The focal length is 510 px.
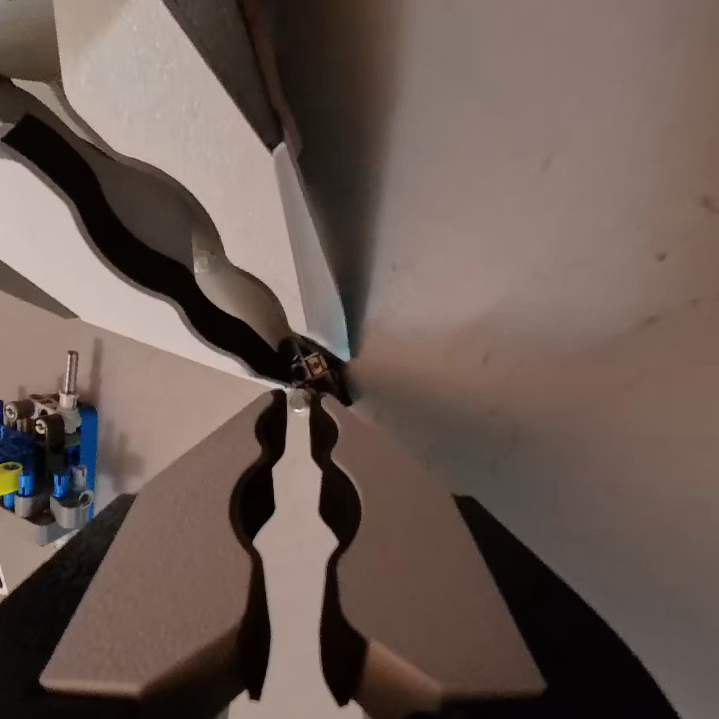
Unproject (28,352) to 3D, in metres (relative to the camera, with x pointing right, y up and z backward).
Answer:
(-0.140, 0.001, -0.202)

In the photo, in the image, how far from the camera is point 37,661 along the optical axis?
2.18 inches

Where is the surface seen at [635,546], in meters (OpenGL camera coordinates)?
(0.073, -0.053, -0.140)

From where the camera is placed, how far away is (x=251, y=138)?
0.350ft

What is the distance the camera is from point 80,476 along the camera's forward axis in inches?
6.77

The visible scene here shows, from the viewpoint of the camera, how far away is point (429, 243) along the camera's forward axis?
0.151m

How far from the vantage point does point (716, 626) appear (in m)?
0.135

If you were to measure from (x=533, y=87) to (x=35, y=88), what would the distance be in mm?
163

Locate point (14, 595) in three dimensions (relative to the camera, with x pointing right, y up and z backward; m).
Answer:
(-0.051, -0.035, -0.064)

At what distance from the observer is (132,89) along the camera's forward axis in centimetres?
9.9

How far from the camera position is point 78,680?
0.176 ft

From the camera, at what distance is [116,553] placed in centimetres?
7.4

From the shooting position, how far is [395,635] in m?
0.065
